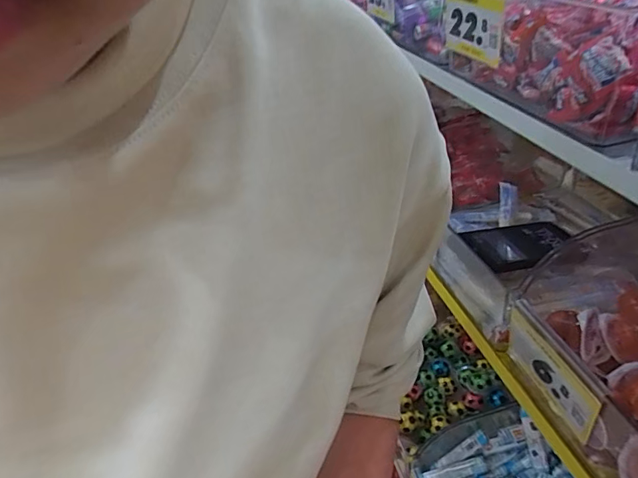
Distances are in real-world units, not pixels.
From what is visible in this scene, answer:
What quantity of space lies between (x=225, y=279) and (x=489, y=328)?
375mm

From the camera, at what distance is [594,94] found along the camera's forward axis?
1.117 feet

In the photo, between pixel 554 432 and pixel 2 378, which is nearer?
pixel 2 378

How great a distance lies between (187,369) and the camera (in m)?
0.182

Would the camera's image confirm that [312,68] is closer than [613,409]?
Yes

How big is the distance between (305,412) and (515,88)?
0.351 m

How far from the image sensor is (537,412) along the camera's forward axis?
421mm

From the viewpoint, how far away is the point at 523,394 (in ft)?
1.429

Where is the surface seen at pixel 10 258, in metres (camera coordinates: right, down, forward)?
(-0.103, 0.006, 0.147)

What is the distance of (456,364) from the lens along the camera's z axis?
2.356 ft

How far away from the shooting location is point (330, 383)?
0.241 metres

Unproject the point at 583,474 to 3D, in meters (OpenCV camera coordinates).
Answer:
(0.216, 0.193, 0.378)

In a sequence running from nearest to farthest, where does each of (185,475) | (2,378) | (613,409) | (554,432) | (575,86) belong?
1. (2,378)
2. (185,475)
3. (613,409)
4. (575,86)
5. (554,432)

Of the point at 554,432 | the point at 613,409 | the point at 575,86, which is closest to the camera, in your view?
the point at 613,409

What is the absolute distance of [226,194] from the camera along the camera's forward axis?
7.05 inches

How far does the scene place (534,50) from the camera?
38.8 cm

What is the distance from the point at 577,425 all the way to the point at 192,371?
0.329 metres

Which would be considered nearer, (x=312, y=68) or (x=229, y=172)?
(x=229, y=172)

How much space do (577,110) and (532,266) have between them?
0.139 metres

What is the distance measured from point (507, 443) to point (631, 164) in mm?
364

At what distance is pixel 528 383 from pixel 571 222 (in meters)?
0.269

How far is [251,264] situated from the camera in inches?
7.54

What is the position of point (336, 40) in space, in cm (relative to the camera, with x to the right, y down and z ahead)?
(0.8, -9.2, 21.3)
